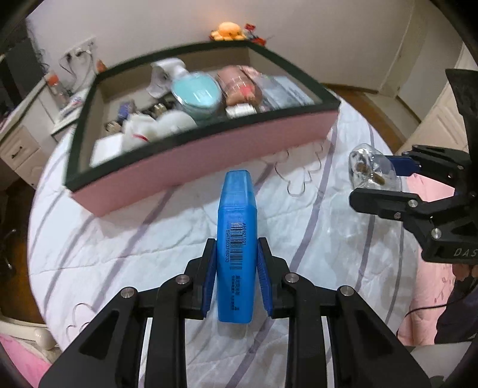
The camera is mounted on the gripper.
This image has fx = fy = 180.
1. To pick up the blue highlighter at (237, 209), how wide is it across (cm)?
Maybe 2.5 centimeters.
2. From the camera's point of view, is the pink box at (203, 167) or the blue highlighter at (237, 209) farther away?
The pink box sits farther back.
